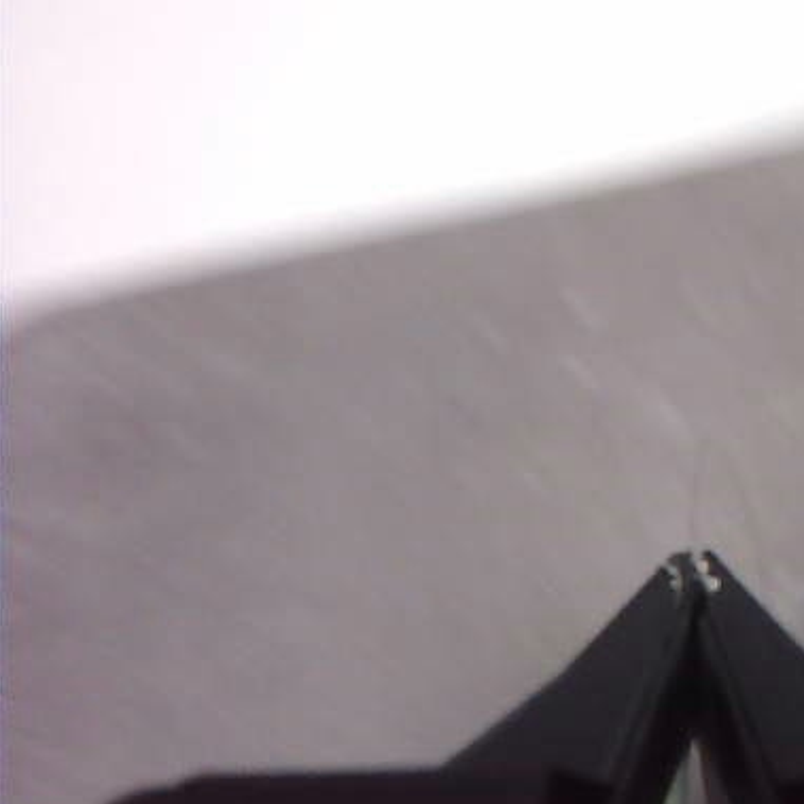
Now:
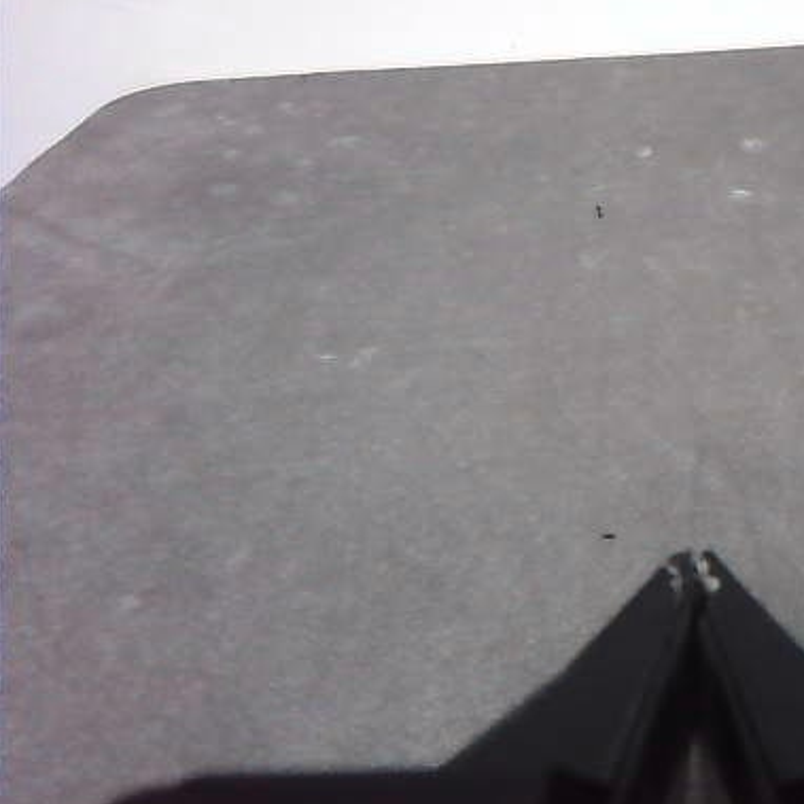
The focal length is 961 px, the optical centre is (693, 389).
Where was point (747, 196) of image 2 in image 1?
[590, 380]
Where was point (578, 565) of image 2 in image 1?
hidden
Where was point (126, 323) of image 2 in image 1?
[71, 610]
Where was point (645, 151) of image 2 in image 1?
[497, 338]
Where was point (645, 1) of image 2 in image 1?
[475, 169]
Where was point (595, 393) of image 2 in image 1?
[488, 621]
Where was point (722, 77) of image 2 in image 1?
[554, 235]
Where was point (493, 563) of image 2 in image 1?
hidden
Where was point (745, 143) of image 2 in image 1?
[582, 317]
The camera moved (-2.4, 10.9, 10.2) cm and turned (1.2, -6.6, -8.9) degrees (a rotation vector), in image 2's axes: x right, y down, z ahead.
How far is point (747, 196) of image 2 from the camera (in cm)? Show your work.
Match in image 1: (590, 380)
Lens distortion: small
Without the rotation = (590, 380) rotated by (-1.2, 6.6, 8.9) degrees = (702, 393)
Disparity in y = 393 - 196 = 197 px
Pixels from centre = 393 - 389 = 4 px
Depth = (focal length * move down - pixels from centre * move ahead) / disparity = (961 * 10.9 - 4 * 10.2) / 197 = (10474.9 - 40.8) / 197 = 10434.1 / 197 = 53.0 cm
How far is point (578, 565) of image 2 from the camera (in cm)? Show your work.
Match in image 1: hidden, so can't triangulate
Depth ≈ 30.0 cm
